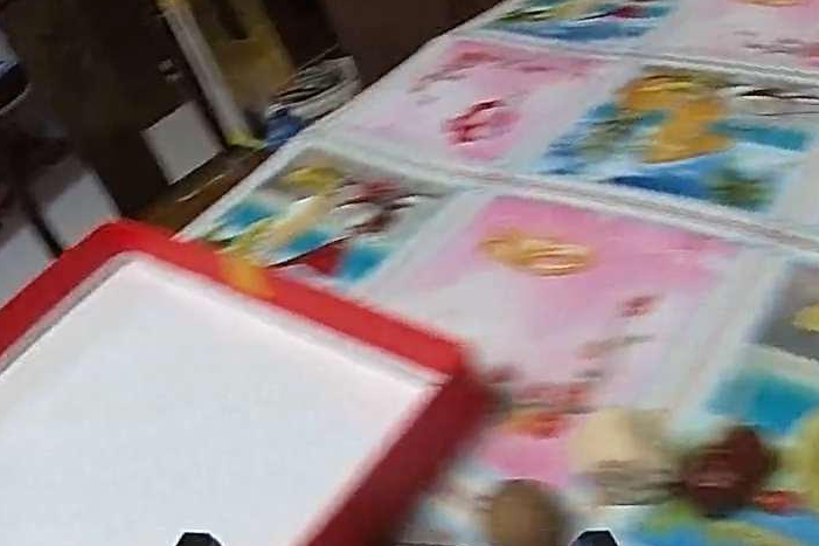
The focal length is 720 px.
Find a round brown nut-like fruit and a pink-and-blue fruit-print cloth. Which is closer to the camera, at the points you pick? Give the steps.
Round brown nut-like fruit: pixel (523, 522), depth ≈ 18.0 cm
Pink-and-blue fruit-print cloth: pixel (810, 253), depth ≈ 22.9 cm
Depths: 18.0 < 22.9
Closer to the camera: round brown nut-like fruit
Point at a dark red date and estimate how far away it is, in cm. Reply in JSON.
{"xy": [728, 469], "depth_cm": 17.0}
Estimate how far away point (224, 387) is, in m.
0.281
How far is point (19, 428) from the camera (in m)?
0.311
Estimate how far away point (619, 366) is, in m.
0.228
